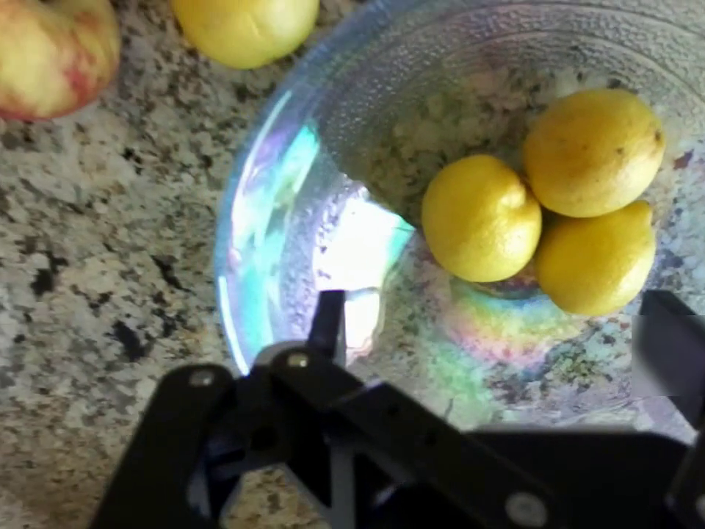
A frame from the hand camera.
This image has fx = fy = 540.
What's the distance to the apple at (x=23, y=56) from the camera position, in millimetres?
~237 millimeters

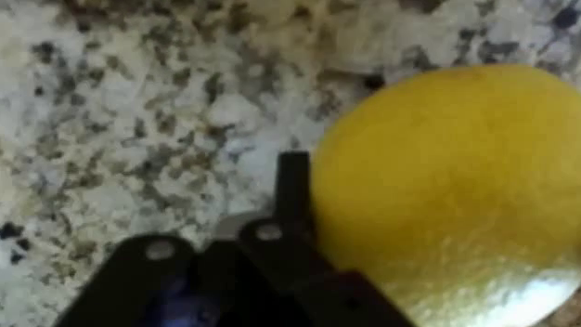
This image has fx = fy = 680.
What's the distance to point (x=10, y=84) from the camera position, in millimetres?
~182 millimeters

